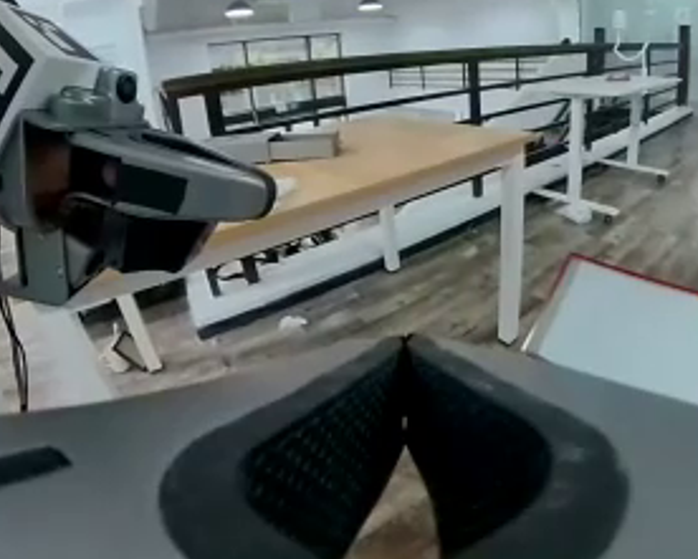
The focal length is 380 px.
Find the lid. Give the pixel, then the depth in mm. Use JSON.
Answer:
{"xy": [663, 335], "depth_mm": 487}

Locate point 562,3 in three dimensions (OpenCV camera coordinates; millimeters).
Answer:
(3342, -4157, 4290)

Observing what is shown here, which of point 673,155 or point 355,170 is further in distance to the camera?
point 673,155

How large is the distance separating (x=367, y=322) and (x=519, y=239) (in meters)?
0.707

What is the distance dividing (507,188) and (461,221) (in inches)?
41.09

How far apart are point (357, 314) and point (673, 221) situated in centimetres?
184.4

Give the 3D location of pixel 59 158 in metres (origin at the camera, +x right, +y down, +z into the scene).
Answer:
(-0.150, -0.051, 0.170)

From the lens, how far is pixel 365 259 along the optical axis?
1.837m

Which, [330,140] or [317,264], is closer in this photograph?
[330,140]

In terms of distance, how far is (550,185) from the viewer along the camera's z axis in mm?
2359

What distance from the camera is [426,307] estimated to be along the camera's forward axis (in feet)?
5.275

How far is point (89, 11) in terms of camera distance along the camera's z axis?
3.851m

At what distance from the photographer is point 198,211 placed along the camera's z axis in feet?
0.612

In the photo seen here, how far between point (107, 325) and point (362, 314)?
1.203 meters

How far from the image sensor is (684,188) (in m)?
2.015

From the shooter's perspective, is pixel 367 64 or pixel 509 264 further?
pixel 367 64

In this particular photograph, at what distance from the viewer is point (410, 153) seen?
909 millimetres

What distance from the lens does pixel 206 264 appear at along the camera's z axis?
2.178ft
